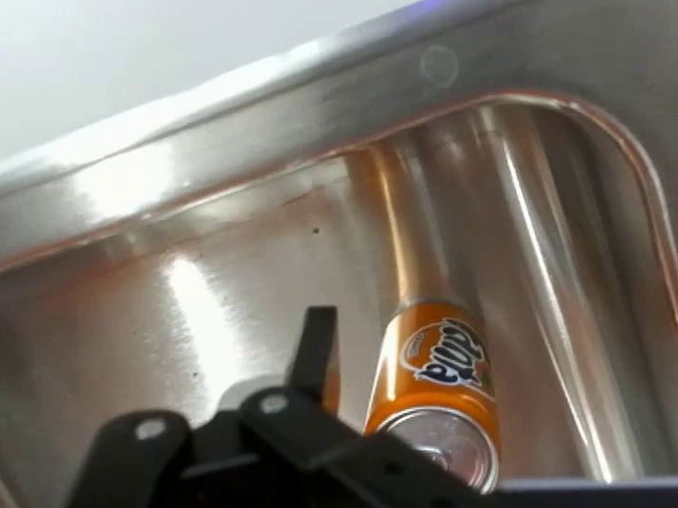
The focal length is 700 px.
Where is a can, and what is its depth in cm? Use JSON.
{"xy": [432, 397], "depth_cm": 27.3}
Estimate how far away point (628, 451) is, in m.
0.368
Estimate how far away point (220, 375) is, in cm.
37.2
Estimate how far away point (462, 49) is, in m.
0.212
